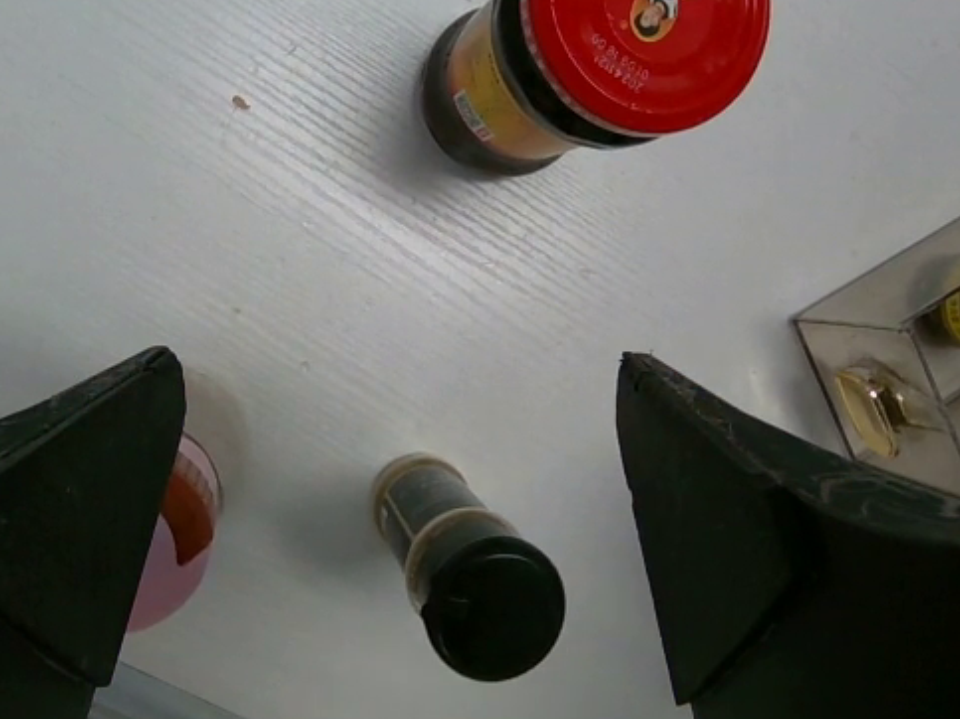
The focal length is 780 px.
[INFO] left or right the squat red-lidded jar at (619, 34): right
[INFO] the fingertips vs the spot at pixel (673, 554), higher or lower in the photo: higher
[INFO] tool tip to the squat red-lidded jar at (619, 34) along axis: 0.084 m
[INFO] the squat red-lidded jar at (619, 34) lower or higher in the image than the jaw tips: higher
